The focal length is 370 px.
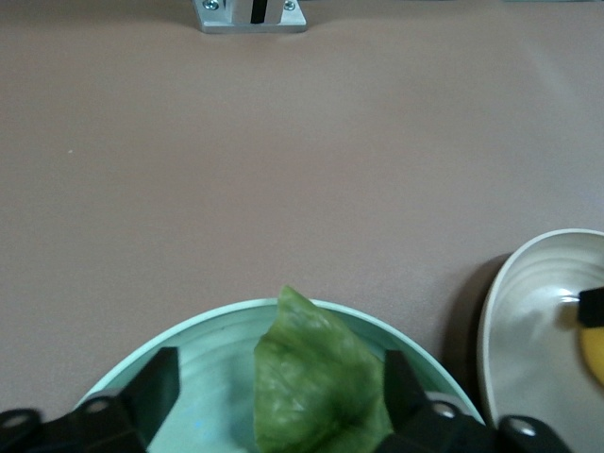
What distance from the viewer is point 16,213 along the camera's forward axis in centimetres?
18.1

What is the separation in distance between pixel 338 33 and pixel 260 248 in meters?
0.20

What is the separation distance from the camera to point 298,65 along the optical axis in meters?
0.27

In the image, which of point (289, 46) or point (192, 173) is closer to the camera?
point (192, 173)

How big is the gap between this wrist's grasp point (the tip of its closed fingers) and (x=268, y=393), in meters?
0.02

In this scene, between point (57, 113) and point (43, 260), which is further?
point (57, 113)

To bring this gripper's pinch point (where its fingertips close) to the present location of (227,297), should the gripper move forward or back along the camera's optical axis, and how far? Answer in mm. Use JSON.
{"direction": "forward", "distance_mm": 25}

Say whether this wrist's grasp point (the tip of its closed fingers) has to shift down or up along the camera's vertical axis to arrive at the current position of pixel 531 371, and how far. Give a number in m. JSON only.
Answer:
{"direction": "down", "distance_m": 0.020}

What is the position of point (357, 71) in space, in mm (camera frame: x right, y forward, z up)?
(41, 283, 124)

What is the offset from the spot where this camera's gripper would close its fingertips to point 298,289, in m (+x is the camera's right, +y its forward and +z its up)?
(0.007, 0.036, 0.030)

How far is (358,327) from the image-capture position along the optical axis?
0.570ft

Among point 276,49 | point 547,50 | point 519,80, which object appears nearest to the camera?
point 276,49

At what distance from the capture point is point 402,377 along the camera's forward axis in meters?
0.13

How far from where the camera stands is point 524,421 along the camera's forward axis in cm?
9.7

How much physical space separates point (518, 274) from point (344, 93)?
170 millimetres

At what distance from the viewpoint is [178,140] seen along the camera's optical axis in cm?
22.0

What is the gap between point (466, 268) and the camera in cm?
23.3

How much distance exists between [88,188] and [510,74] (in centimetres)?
35.4

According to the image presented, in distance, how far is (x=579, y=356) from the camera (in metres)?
0.22

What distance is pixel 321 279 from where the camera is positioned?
0.21 metres

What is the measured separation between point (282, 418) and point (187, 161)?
5.83 inches

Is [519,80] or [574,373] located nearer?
[574,373]

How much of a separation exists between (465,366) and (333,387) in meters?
0.09

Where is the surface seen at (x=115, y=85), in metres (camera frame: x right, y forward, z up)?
(-0.118, 0.225, 0.090)

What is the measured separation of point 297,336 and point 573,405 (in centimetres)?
17.8

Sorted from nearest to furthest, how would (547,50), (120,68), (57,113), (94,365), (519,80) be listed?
1. (94,365)
2. (57,113)
3. (120,68)
4. (519,80)
5. (547,50)

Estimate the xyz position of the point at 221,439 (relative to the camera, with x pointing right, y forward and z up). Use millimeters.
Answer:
(-36, 158, -91)
